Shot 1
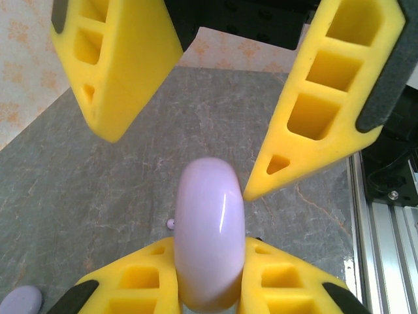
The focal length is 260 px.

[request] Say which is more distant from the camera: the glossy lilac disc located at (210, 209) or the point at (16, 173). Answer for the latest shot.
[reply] the point at (16, 173)
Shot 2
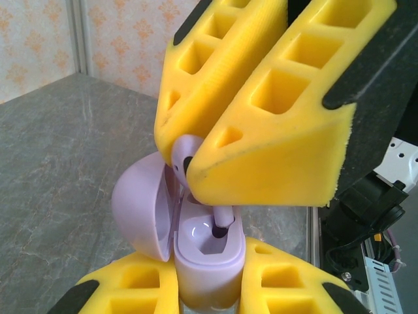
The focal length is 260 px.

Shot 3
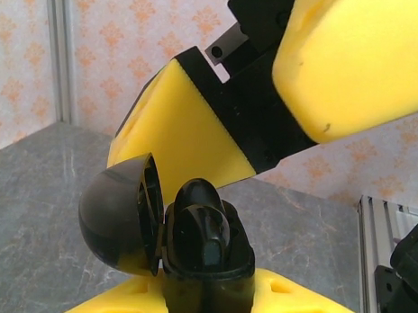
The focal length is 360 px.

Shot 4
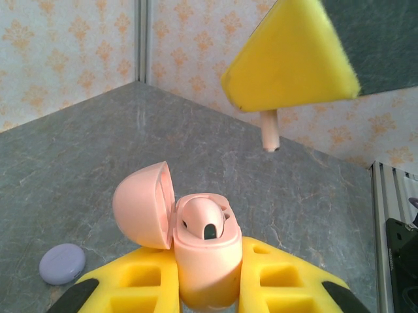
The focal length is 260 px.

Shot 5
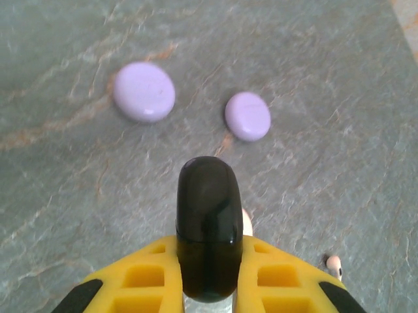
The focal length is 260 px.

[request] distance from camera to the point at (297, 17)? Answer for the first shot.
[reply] roughly 106 mm
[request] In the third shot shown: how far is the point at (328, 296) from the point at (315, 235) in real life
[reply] roughly 130 mm
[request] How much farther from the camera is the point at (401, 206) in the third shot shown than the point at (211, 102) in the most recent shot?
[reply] 461 mm
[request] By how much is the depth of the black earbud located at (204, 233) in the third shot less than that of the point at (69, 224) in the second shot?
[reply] 310 mm
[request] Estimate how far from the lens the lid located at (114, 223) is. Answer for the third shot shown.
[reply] roughly 67 mm
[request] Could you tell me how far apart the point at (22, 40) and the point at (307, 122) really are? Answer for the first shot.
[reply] roughly 750 mm
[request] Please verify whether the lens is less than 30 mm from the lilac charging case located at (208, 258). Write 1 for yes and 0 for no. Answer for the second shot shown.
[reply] 0
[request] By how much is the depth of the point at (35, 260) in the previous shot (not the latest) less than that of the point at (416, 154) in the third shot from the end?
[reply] 348 mm
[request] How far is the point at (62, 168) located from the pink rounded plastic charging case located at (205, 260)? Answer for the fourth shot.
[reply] roughly 464 mm
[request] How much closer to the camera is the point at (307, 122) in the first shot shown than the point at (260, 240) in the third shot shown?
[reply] 496 mm
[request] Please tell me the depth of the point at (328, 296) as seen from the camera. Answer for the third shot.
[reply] roughly 489 mm
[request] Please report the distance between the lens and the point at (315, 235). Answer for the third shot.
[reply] roughly 604 mm
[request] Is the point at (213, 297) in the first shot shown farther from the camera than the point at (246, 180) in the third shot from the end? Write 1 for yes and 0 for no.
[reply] 0
